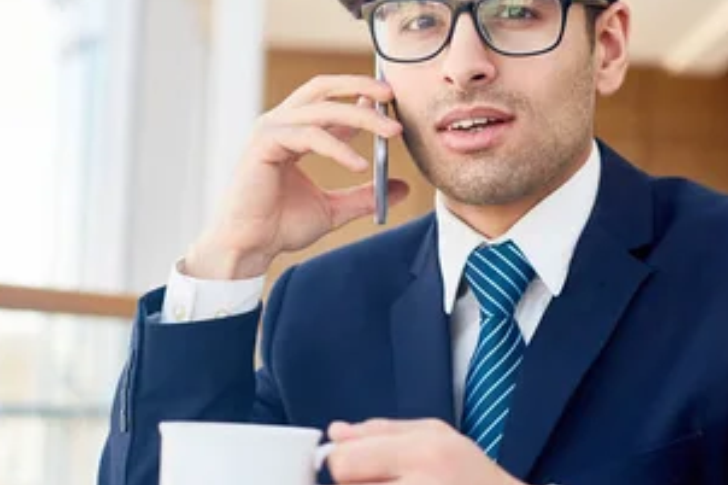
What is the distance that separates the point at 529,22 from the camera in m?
1.42

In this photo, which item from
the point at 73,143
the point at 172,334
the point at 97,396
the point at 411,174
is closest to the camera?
the point at 172,334

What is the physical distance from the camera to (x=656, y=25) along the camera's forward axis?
8491mm

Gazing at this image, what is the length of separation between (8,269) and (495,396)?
4.60 metres

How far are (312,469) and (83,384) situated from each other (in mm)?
2752

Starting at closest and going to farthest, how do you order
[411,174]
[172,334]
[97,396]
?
1. [172,334]
2. [97,396]
3. [411,174]

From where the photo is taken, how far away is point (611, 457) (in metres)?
1.32

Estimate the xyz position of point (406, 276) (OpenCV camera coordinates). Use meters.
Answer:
(0.04, 0.03, 1.55)

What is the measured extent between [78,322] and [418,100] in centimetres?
225

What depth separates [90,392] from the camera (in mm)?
3584

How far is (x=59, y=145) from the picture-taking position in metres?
6.01

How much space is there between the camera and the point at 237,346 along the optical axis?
4.32ft

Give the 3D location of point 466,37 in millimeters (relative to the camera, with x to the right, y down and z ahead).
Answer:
(87, -175, 1380)

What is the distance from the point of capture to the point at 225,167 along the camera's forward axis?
5.98m

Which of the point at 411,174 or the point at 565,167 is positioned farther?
the point at 411,174

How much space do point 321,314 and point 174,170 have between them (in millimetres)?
5133

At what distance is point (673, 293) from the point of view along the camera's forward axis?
1387 millimetres

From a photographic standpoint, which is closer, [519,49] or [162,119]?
[519,49]

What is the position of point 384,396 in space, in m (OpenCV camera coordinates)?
(0.02, 0.14, 1.44)

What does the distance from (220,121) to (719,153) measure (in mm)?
4582

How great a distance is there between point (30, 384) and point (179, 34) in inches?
138

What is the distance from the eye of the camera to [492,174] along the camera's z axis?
1434 mm

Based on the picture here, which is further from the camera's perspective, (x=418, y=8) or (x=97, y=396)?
(x=97, y=396)
